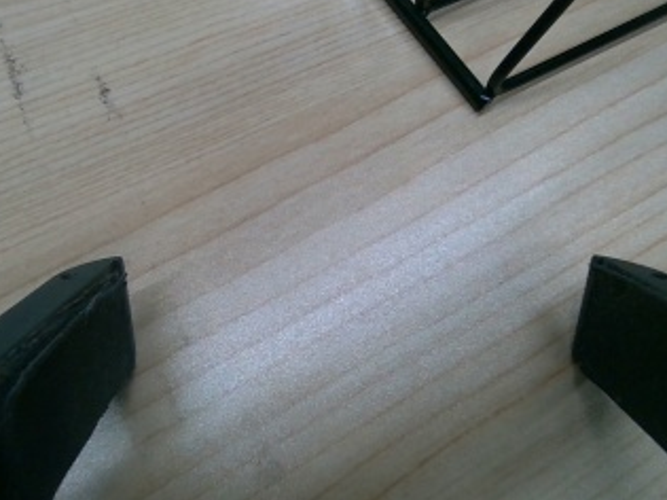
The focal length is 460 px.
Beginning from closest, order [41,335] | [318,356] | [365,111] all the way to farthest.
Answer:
[41,335]
[318,356]
[365,111]

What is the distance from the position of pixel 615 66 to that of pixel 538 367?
8.7 centimetres

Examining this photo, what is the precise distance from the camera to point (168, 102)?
11.9 centimetres

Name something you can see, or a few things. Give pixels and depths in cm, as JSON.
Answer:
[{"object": "rack", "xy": [477, 94], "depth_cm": 12.1}]

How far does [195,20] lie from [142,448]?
0.113 meters

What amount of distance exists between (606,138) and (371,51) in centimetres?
6.5

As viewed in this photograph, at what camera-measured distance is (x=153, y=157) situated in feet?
0.372

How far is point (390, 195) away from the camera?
0.369 ft

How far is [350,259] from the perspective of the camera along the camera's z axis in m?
0.106

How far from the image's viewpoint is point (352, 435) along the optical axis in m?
0.093

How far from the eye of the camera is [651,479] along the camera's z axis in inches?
3.64

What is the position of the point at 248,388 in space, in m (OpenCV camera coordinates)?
(-0.018, 0.029, 0.095)

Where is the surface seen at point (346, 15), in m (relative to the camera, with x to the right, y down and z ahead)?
(0.003, -0.067, 0.132)

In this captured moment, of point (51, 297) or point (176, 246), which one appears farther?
point (176, 246)

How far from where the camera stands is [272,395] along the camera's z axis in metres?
0.095

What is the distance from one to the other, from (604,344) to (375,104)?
7.6 cm

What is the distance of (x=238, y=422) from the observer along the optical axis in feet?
0.304

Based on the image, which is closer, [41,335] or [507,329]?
[41,335]
